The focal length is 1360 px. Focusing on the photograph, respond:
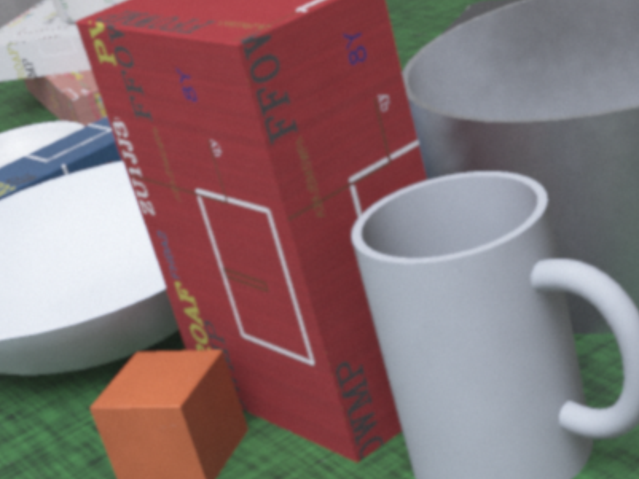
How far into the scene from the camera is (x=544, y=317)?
435 mm

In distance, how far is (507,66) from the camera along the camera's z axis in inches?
25.61

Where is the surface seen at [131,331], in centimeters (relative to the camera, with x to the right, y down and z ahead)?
(-7.9, 3.9, 57.9)

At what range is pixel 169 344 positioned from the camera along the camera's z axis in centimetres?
62.7

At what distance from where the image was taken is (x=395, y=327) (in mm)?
439

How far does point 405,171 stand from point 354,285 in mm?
45

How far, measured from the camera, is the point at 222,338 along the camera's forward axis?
0.540 meters

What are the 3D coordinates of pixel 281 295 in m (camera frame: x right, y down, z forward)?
(-0.014, 0.020, 0.487)

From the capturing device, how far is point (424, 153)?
0.569 metres

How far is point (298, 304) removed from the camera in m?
0.480

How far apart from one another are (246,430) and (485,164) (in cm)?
14.1

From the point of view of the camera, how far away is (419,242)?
48.0cm

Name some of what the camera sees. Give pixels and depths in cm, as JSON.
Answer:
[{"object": "bowl", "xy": [37, 280], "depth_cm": 70.5}, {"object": "block", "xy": [171, 420], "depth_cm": 50.0}, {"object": "mug", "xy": [491, 338], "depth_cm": 42.8}]
